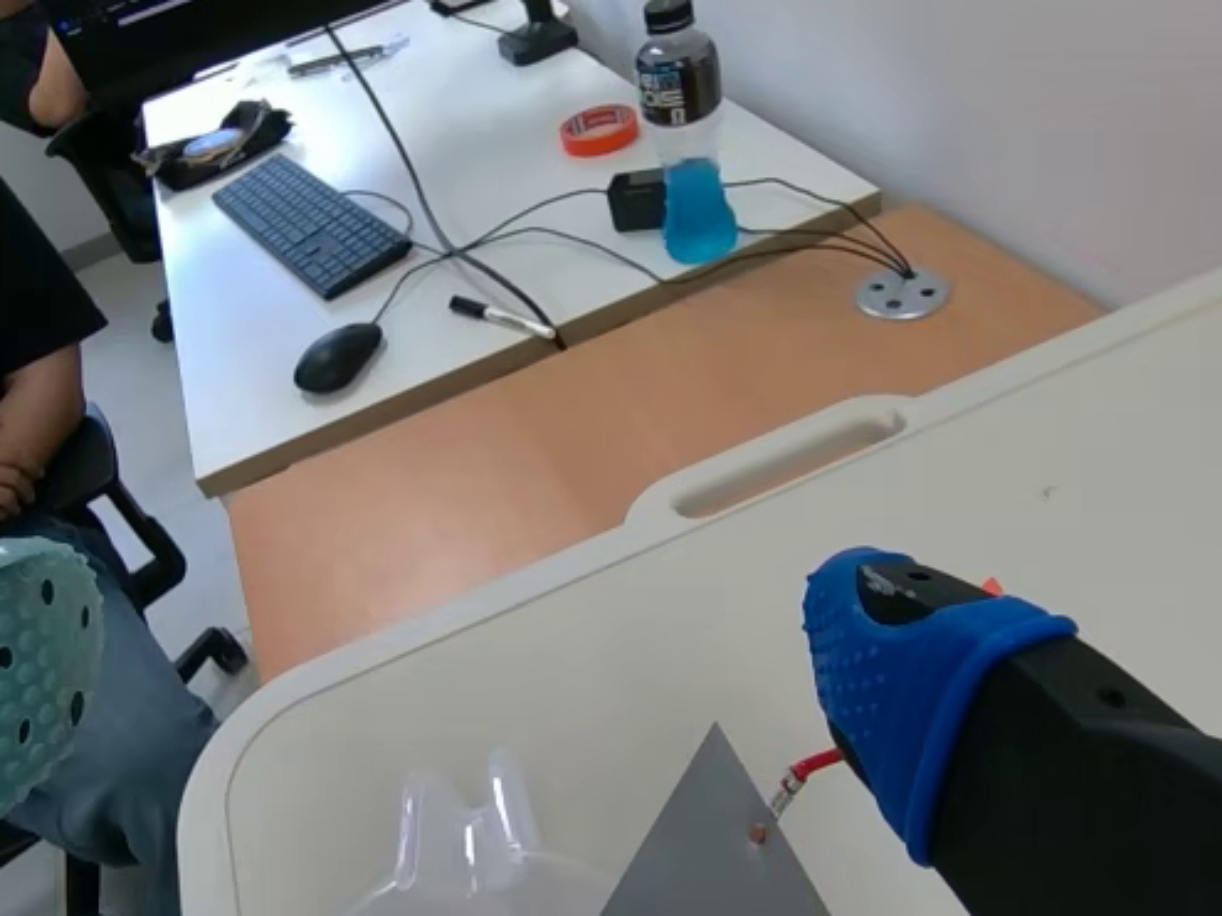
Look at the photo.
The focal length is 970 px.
How much length does the blue liquid have?
Options: 14 centimeters | 9 centimeters | 6 centimeters | 20 centimeters
9 centimeters
Not the length, the width: how wide is the blue liquid?
Options: 3 centimeters | 2 centimeters | 6 centimeters
6 centimeters
